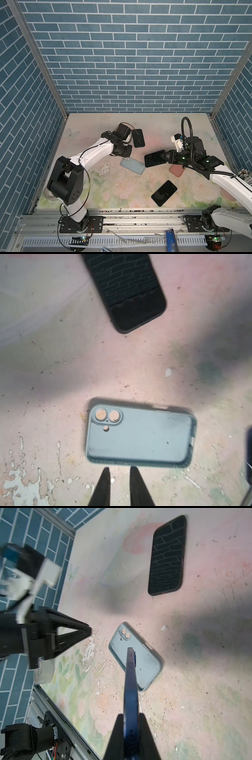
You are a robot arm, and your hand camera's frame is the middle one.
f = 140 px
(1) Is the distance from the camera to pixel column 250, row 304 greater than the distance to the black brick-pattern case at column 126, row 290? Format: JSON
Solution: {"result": true}
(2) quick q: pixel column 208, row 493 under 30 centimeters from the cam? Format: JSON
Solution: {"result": true}
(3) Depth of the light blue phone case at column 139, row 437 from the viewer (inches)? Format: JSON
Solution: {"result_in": 7.6}
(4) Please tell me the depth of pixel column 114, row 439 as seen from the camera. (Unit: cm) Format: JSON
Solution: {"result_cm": 18.7}
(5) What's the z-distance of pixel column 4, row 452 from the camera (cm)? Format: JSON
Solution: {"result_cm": 16.3}
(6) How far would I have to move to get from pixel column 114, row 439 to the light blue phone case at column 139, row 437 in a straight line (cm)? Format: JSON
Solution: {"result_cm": 3.5}
